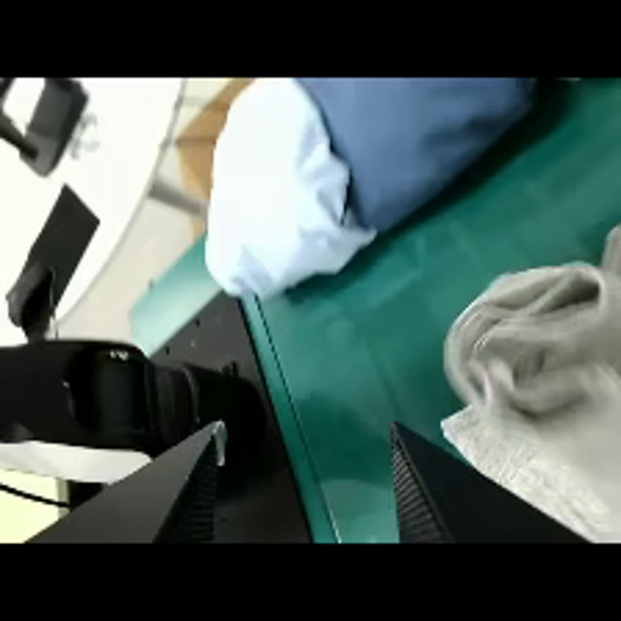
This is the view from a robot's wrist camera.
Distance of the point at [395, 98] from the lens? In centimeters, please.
36.2

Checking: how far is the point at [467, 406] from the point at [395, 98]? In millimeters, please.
181

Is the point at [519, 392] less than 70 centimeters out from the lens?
Yes

